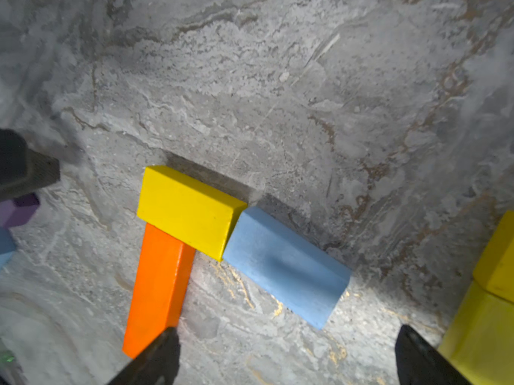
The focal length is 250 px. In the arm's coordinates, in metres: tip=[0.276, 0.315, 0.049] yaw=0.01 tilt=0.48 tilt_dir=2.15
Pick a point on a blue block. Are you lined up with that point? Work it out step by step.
Blue block: pixel (287, 266)
Going straight down, the gripper lands at: (306, 308)
Error right in the image ≈ -0.010 m
Error up in the image ≈ 0.019 m
Image right, in the arm's axes = (cos(yaw), sin(yaw)) = (cos(0.01), sin(0.01)) = (1.000, 0.010)
Image up, in the arm's axes = (-sin(yaw), cos(yaw)) = (-0.010, 1.000)
Move = error right · image right + error up · image up = -0.010 · (1.000, 0.010) + 0.019 · (-0.010, 1.000) = (-0.010, 0.019) m
Target = tip + move = (0.276, 0.315) + (-0.010, 0.019) = (0.266, 0.334) m
Distance to move = √((-0.010)² + 0.019²) = 0.021 m
Lined up (within 0.02 m)? 0.021 ≥ 0.02, so no
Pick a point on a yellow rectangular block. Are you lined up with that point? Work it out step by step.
Yellow rectangular block: pixel (192, 211)
Going straight down, the gripper lands at: (306, 308)
Error right in the image ≈ -0.063 m
Error up in the image ≈ 0.042 m
Image right, in the arm's axes = (cos(yaw), sin(yaw)) = (cos(0.01), sin(0.01)) = (1.000, 0.010)
Image up, in the arm's axes = (-sin(yaw), cos(yaw)) = (-0.010, 1.000)
Move = error right · image right + error up · image up = -0.063 · (1.000, 0.010) + 0.042 · (-0.010, 1.000) = (-0.063, 0.041) m
Target = tip + move = (0.276, 0.315) + (-0.063, 0.041) = (0.213, 0.356) m
Distance to move = √((-0.063)² + 0.041²) = 0.075 m
Lined up (within 0.02 m)? 0.075 ≥ 0.02, so no
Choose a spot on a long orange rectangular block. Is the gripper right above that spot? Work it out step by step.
Long orange rectangular block: pixel (167, 255)
Going straight down, the gripper lands at: (306, 308)
Error right in the image ≈ -0.083 m
Error up in the image ≈ 0.017 m
Image right, in the arm's axes = (cos(yaw), sin(yaw)) = (cos(0.01), sin(0.01)) = (1.000, 0.010)
Image up, in the arm's axes = (-sin(yaw), cos(yaw)) = (-0.010, 1.000)
Move = error right · image right + error up · image up = -0.083 · (1.000, 0.010) + 0.017 · (-0.010, 1.000) = (-0.083, 0.016) m
Target = tip + move = (0.276, 0.315) + (-0.083, 0.016) = (0.193, 0.331) m
Distance to move = √((-0.083)² + 0.016²) = 0.085 m
Lined up (within 0.02 m)? 0.085 ≥ 0.02, so no
